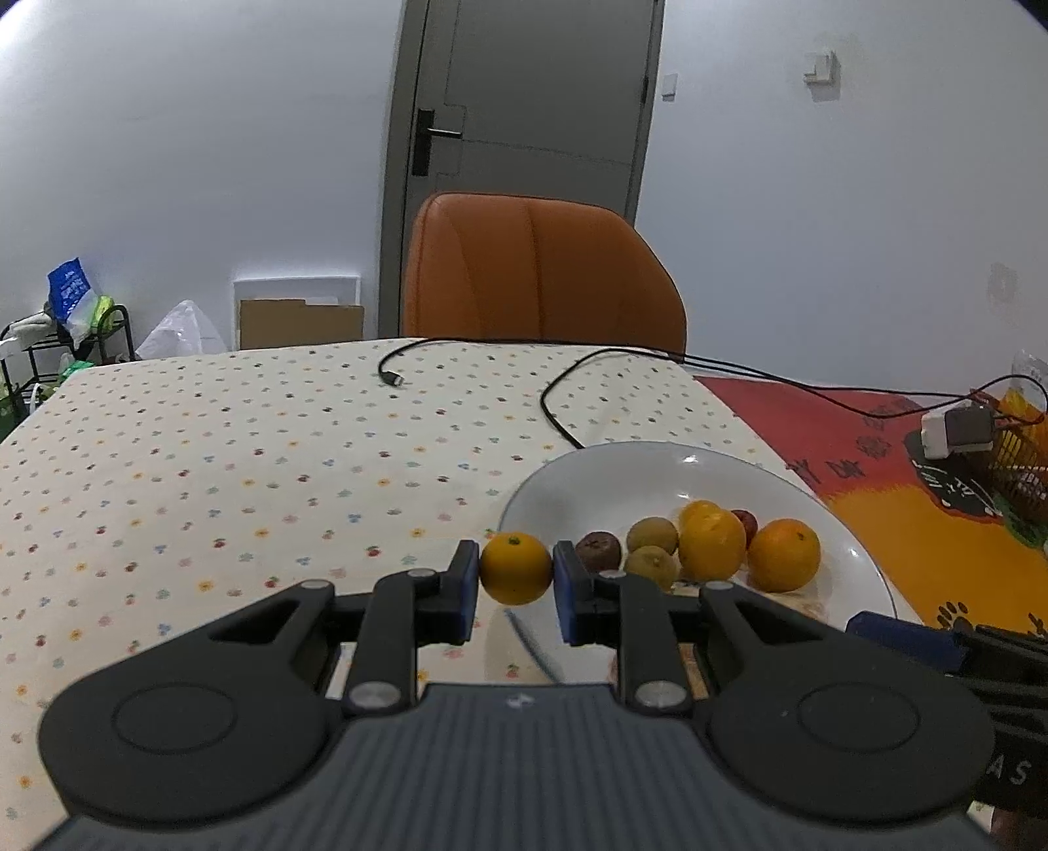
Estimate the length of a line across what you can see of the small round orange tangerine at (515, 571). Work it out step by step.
Actual span ≈ 2.3 cm
Endpoints: (514, 606), (517, 532)
Apparent span = √((517 - 514)² + (606 - 532)²) = 74 px
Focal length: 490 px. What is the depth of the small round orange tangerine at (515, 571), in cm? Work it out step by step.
Depth = focal length · actual span / apparent span = 490 · 2.3 / 74 = 15.2 cm
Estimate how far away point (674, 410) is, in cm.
43.7
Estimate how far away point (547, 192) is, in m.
1.54
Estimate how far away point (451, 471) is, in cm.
31.2
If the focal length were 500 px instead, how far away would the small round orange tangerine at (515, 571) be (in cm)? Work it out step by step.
Depth = focal length · actual span / apparent span = 500 · 2.3 / 74 = 15.5 cm
